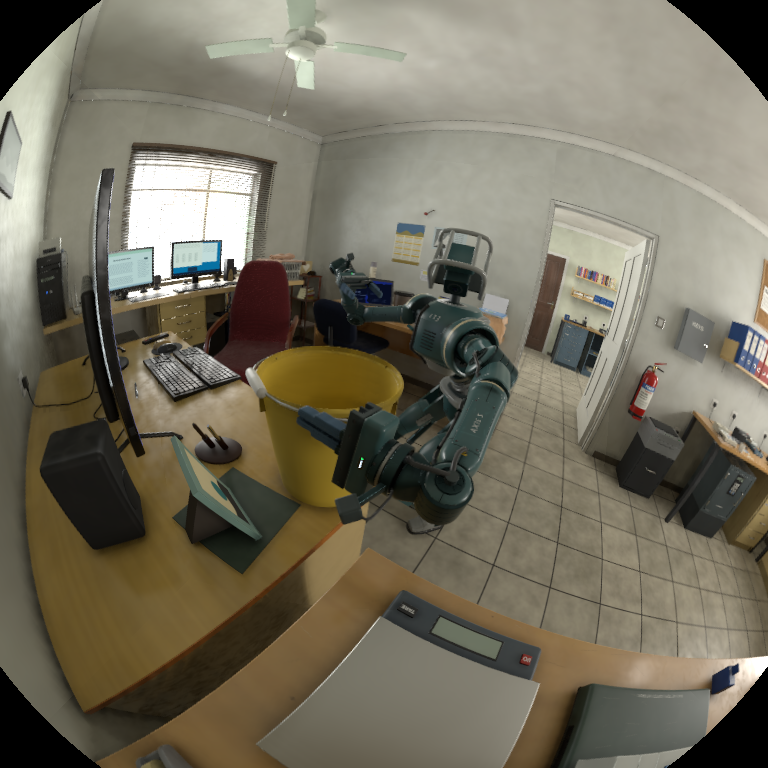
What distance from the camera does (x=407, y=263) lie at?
257.7cm

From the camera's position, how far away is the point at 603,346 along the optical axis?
98.61 inches

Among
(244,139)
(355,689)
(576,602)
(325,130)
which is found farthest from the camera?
(325,130)

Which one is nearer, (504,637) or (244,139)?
(504,637)

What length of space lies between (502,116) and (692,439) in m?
3.246

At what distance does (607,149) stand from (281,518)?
3.015m

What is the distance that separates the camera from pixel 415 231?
2.425 meters

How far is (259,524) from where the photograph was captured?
476 millimetres

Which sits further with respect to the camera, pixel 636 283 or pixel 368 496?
pixel 636 283

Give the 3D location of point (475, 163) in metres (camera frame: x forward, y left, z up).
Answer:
(1.903, -0.799, 1.925)

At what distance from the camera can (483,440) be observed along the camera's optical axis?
0.356 m

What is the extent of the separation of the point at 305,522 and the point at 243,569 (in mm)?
161

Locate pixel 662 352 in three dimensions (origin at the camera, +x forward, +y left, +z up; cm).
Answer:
(154.7, -226.9, 25.7)

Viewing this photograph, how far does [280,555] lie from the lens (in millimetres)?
429

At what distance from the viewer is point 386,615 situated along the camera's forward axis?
0.972 ft

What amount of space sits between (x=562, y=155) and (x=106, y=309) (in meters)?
2.852

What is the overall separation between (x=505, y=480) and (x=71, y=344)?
350.1 centimetres

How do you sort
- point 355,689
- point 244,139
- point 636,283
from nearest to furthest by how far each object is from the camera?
point 355,689 < point 636,283 < point 244,139

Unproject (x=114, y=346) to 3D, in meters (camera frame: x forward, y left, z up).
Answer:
(0.365, 0.503, 0.070)

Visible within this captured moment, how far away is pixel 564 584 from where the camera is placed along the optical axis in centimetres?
102.7

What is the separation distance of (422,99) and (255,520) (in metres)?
2.808

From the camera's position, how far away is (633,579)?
37.61 inches

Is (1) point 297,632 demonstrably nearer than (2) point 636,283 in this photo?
Yes
